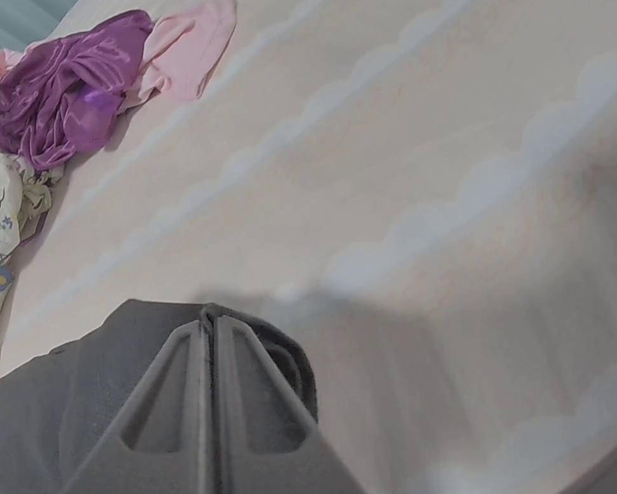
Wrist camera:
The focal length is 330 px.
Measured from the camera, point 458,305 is 109 mm away.
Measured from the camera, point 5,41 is 885 mm away.
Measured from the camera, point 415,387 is 108 mm away.
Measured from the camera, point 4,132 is 222 mm away.
